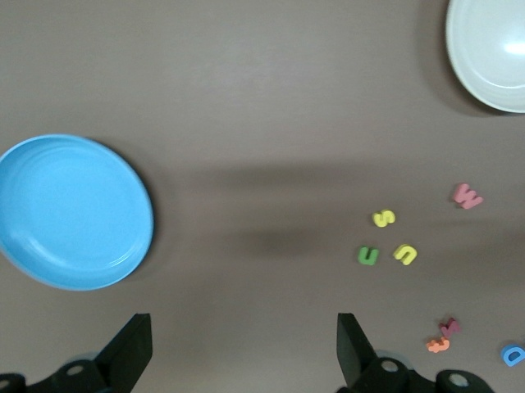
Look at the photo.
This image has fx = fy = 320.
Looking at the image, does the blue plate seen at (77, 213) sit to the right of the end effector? nope
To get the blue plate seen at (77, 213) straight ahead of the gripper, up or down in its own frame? up
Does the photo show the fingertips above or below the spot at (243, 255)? below
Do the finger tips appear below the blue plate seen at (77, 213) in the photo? yep
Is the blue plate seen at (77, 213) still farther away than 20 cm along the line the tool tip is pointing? yep
